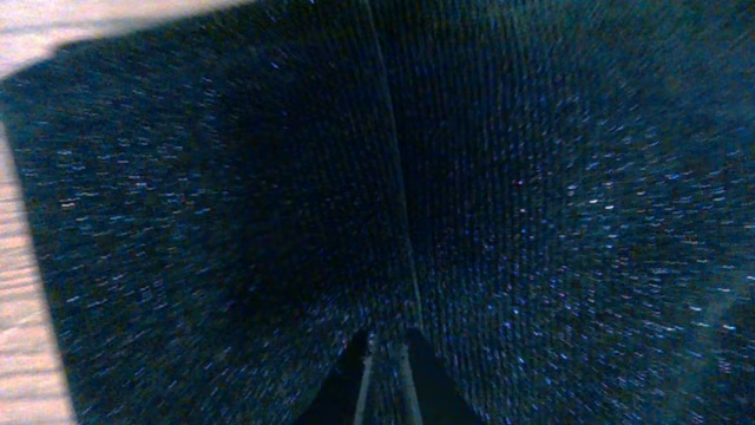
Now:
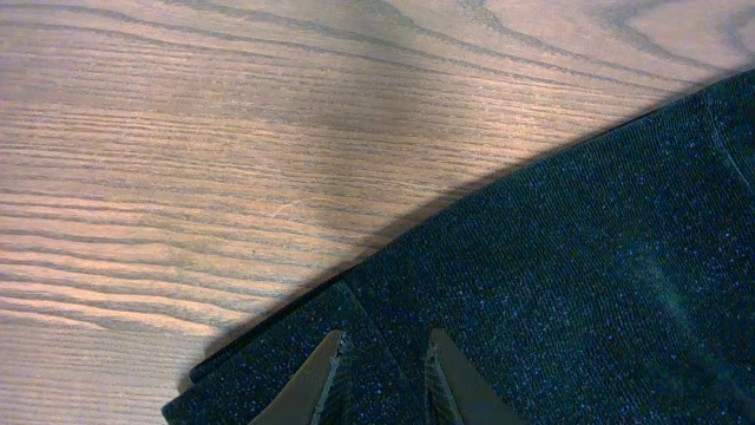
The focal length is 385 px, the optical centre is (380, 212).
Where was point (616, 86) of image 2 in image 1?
out of view
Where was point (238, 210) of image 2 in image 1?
out of view
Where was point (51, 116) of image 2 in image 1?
out of view
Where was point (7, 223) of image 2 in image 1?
out of view
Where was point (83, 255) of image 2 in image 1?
out of view
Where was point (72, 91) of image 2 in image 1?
out of view
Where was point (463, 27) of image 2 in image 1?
out of view
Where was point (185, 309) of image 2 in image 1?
out of view
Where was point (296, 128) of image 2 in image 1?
out of view
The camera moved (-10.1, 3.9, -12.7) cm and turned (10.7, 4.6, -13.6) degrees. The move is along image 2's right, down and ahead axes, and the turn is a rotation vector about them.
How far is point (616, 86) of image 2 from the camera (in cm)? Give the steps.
Same point in image 1: out of view, so can't triangulate
Depth ≈ 28.5 cm
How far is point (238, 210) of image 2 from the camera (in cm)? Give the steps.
Same point in image 1: out of view, so can't triangulate
Depth ≈ 25.2 cm
